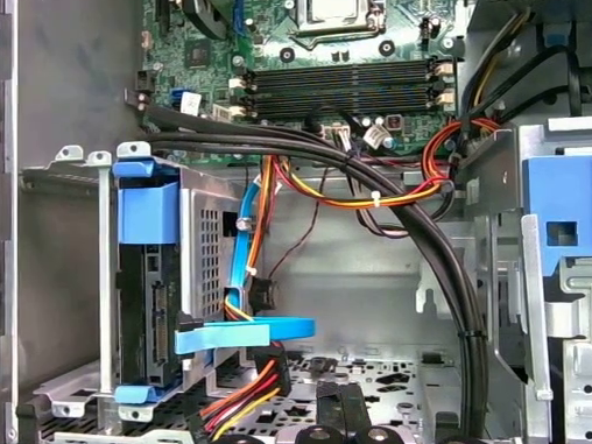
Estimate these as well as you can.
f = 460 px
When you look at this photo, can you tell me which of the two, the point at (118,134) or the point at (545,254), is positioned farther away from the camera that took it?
The point at (118,134).
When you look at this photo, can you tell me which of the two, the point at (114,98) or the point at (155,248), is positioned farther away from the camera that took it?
The point at (114,98).
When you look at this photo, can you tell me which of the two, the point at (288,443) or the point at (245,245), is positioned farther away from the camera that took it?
The point at (245,245).
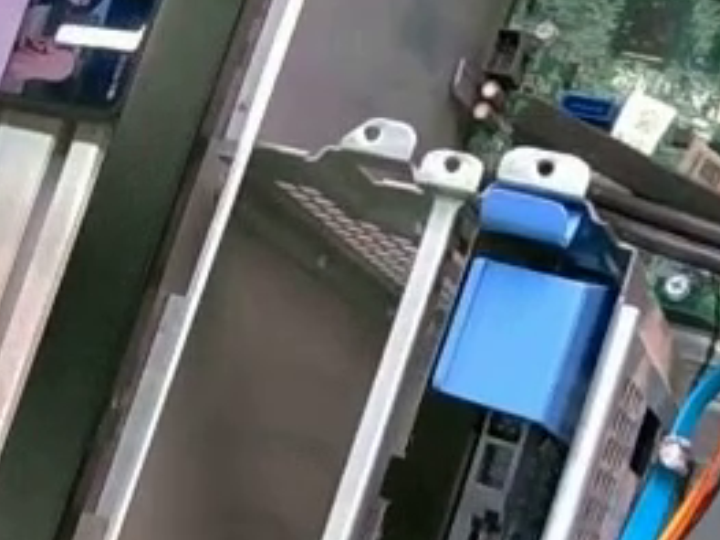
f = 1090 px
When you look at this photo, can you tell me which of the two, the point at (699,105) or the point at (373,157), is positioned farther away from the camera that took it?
The point at (699,105).
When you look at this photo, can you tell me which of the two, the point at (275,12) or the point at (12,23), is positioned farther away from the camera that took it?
The point at (12,23).
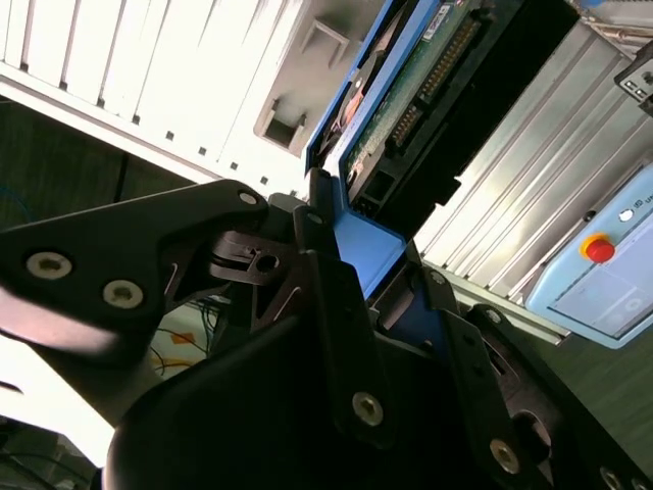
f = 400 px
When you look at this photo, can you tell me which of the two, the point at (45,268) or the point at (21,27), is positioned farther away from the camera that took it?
The point at (21,27).
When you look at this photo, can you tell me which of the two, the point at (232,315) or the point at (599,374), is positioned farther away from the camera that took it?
The point at (599,374).
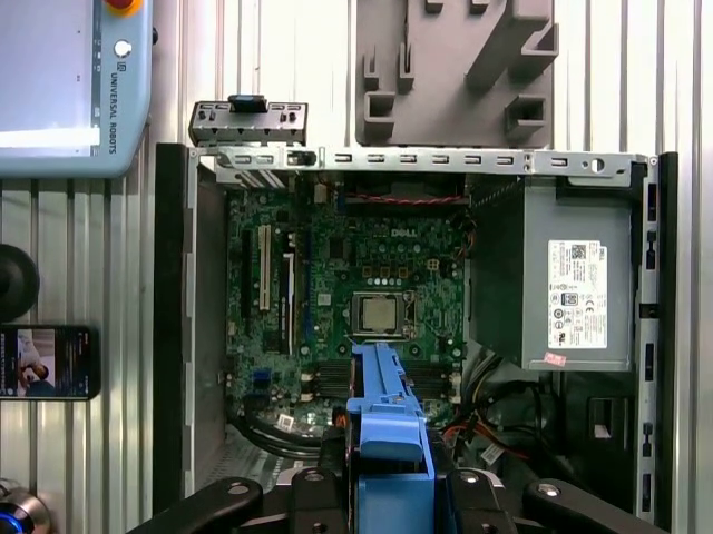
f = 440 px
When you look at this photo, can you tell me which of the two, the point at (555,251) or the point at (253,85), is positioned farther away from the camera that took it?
The point at (253,85).
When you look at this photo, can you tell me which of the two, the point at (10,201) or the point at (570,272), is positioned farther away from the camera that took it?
The point at (10,201).
